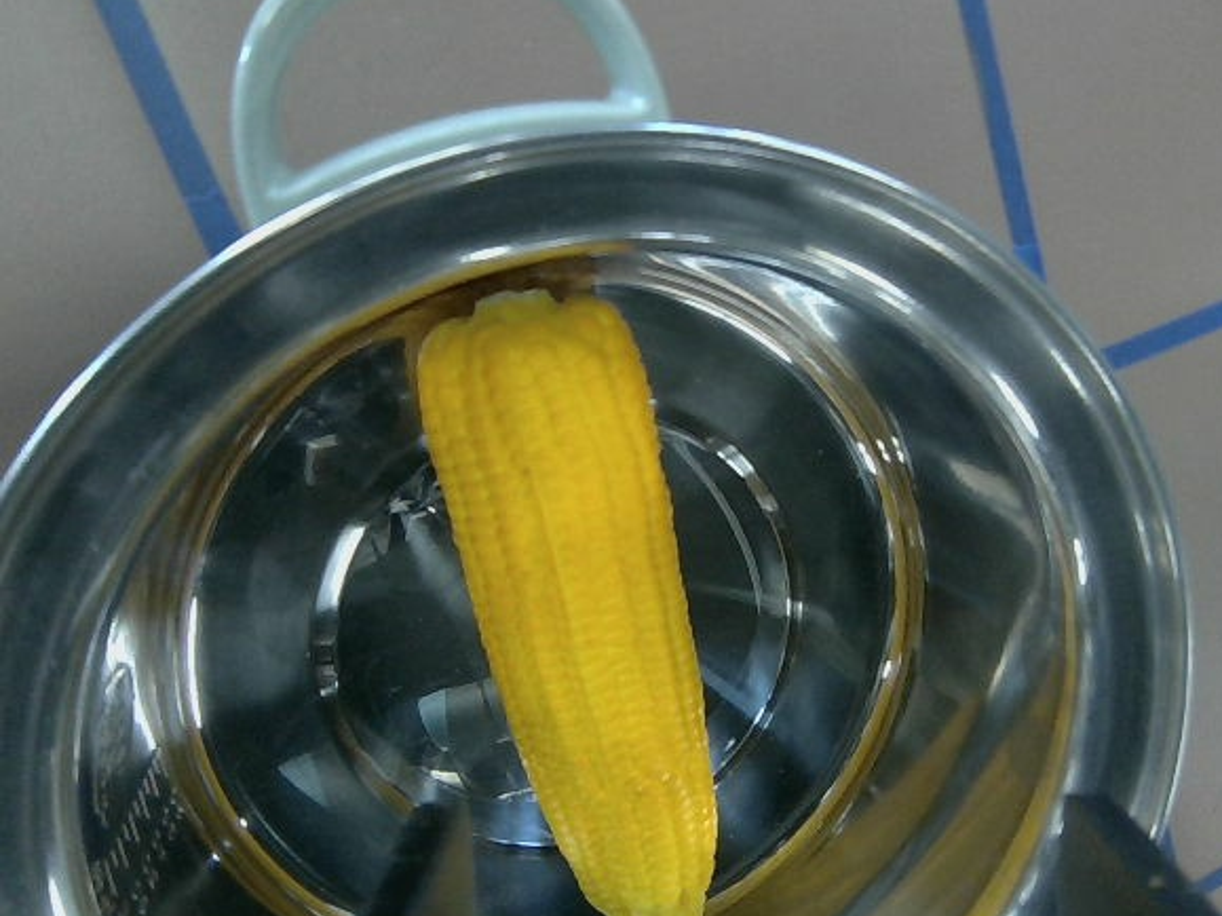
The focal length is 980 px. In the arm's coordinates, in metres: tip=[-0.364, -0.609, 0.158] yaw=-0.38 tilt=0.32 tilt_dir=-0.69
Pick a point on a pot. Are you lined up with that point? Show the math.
Pot: pixel (925, 528)
Spot straight below the gripper: (652, 672)
Gap right in the image ≈ 0.083 m
Gap up in the image ≈ 0.020 m
Image right, in the arm's axes = (cos(yaw), sin(yaw)) = (cos(-0.38), sin(-0.38)) = (0.929, -0.371)
Image up, in the arm's axes = (-sin(yaw), cos(yaw)) = (0.371, 0.929)
Move = gap right · image right + gap up · image up = 0.083 · (0.929, -0.371) + 0.020 · (0.371, 0.929) = (0.085, -0.012) m
Target = tip + move = (-0.364, -0.609) + (0.085, -0.012) = (-0.279, -0.621) m
Distance to move = √(0.085² + (-0.012)²) = 0.086 m
Lined up (within 0.02 m)? 0.086 ≥ 0.02, so no
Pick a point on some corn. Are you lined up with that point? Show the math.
Corn: pixel (532, 383)
Spot straight below the gripper: (652, 672)
Gap right in the image ≈ -0.024 m
Gap up in the image ≈ 0.067 m
Image right, in the arm's axes = (cos(yaw), sin(yaw)) = (cos(-0.38), sin(-0.38)) = (0.929, -0.371)
Image up, in the arm's axes = (-sin(yaw), cos(yaw)) = (0.371, 0.929)
Move = gap right · image right + gap up · image up = -0.024 · (0.929, -0.371) + 0.067 · (0.371, 0.929) = (0.003, 0.071) m
Target = tip + move = (-0.364, -0.609) + (0.003, 0.071) = (-0.361, -0.538) m
Distance to move = √(0.003² + 0.071²) = 0.071 m
Lined up (within 0.02 m)? 0.071 ≥ 0.02, so no
